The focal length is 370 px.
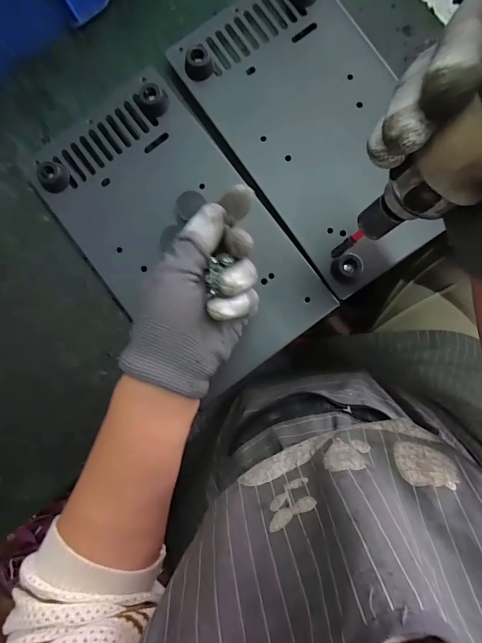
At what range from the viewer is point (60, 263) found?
337 mm

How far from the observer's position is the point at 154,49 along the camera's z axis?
0.340 meters

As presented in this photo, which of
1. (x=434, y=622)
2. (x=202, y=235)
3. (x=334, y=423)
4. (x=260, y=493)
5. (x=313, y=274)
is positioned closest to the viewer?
(x=434, y=622)

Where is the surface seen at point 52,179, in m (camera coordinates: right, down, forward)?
(-0.161, -0.121, 0.315)

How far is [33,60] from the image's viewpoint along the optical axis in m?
0.341

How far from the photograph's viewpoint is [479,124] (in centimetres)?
12.8

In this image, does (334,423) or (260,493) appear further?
(334,423)

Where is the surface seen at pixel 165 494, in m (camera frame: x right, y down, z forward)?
(-0.057, 0.132, 0.279)

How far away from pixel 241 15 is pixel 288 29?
4.3 centimetres

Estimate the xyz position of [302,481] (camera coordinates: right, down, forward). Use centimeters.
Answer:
(4.2, 10.9, 25.1)

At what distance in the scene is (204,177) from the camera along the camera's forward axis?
32.1 centimetres

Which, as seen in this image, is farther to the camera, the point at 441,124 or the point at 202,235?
the point at 202,235

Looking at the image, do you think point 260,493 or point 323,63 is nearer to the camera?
point 260,493

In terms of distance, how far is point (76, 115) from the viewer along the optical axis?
1.116 ft

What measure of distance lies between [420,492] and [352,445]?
0.155 ft

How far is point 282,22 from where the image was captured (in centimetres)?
32.0

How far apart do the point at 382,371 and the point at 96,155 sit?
406mm

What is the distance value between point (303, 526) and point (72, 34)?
1.491 feet

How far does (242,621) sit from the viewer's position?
177 millimetres

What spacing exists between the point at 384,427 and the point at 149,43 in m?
0.392

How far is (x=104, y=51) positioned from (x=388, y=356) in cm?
46.2

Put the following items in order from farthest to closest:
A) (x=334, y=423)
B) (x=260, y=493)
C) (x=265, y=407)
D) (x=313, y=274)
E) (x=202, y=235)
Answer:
(x=265, y=407) > (x=334, y=423) > (x=313, y=274) > (x=260, y=493) > (x=202, y=235)

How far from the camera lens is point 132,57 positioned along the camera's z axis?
0.340m
